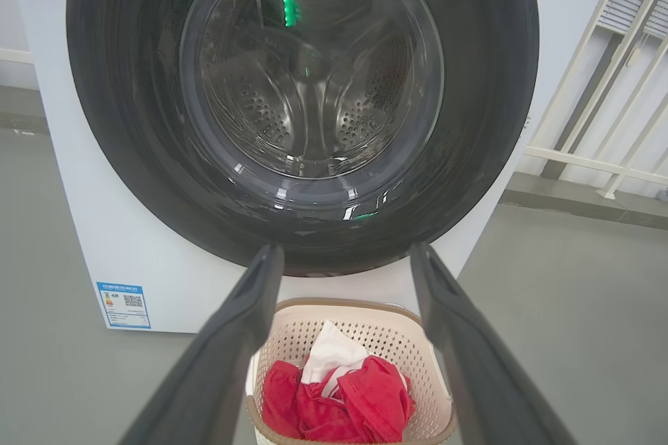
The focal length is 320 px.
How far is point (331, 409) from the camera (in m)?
0.47
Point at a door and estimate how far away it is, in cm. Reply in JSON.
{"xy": [483, 102], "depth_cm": 38.9}
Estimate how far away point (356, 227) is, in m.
0.47
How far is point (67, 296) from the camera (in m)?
0.55
